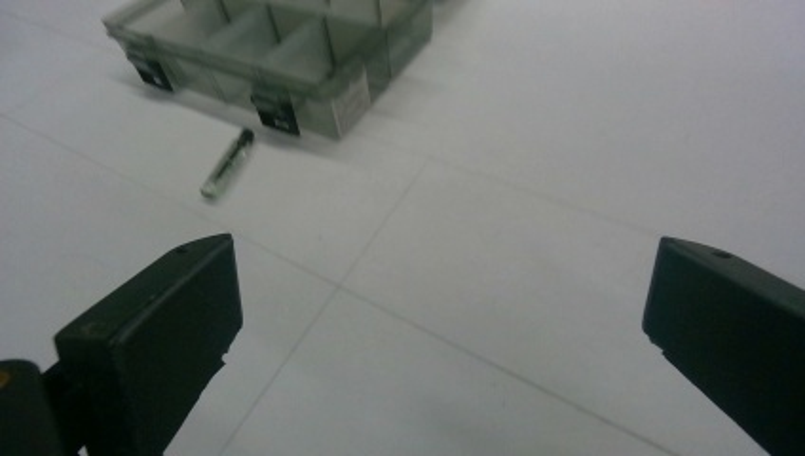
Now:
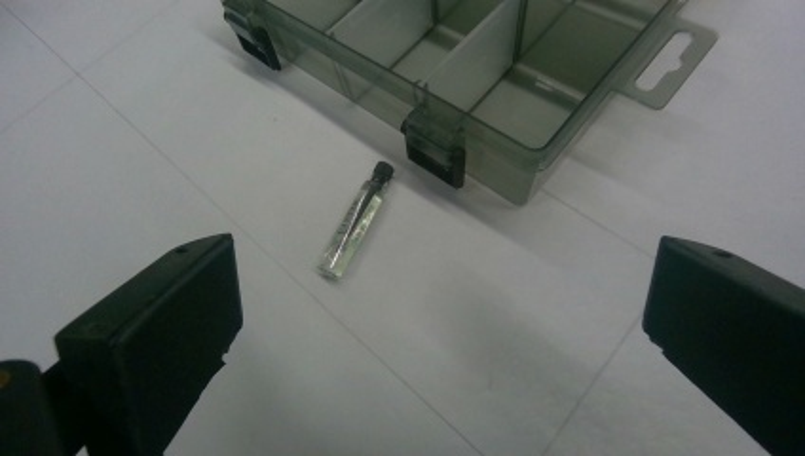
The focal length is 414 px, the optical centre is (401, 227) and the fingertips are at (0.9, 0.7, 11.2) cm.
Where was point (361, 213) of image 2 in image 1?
[232, 157]
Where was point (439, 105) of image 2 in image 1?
[271, 79]
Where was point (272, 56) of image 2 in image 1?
[165, 81]
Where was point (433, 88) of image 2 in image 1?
[265, 67]
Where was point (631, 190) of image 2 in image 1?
[409, 124]
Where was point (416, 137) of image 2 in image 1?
[260, 102]
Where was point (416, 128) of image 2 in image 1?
[259, 96]
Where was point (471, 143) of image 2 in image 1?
[294, 98]
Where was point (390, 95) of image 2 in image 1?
[241, 80]
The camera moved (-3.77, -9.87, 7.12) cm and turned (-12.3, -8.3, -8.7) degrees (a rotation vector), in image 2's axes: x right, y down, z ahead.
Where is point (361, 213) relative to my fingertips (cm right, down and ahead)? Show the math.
Same point in image 1: (232, 157)
Lens distortion: small
Without the rotation = (232, 157) rotated by (12.3, 8.3, 8.7) degrees = (309, 45)
Disparity in y = 45 - 213 = -168 px
Pixels from centre = 45 - 227 = -182 px
Depth = (focal length * move down - pixels from centre * move ahead) / disparity = (414 * (-9.87) - (-182) * 7.12) / (-168) = (-4086.18 - (-1295.84)) / (-168) = -2790.34 / (-168) = 16.6 cm
Right of the camera = (x - centre x) * depth / focal length = (361 - 401) * 16.6 / 414 = -1.6 cm
Down from the camera = (y - centre y) * depth / focal length = (213 - 227) * 16.6 / 414 = -0.6 cm
From the fingertips = (right, down, depth) - fingertips = (-1.6, -0.6, 16.6) - (0.9, 0.7, 11.2) = (-2.5, -1.3, 5.4) cm
Is that point where the fingertips would close? no
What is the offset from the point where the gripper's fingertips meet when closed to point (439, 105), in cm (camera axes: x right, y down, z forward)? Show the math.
Same point in image 1: (271, 79)
Lens distortion: small
Without the rotation = (271, 79) rotated by (12.3, 8.3, 8.7) degrees = (356, -40)
Disparity in y = -40 - 105 = -145 px
Pixels from centre = -40 - 227 = -267 px
Depth = (focal length * move down - pixels from centre * move ahead) / disparity = (414 * (-9.87) - (-267) * 7.12) / (-145) = (-4086.18 - (-1901.04)) / (-145) = -2185.14 / (-145) = 15.1 cm
Right of the camera = (x - centre x) * depth / focal length = (439 - 401) * 15.1 / 414 = 1.4 cm
Down from the camera = (y - centre y) * depth / focal length = (105 - 227) * 15.1 / 414 = -4.4 cm
From the fingertips = (right, down, depth) - fingertips = (1.4, -4.4, 15.1) - (0.9, 0.7, 11.2) = (0.5, -5.1, 3.9) cm
Is that point where the fingertips would close? no
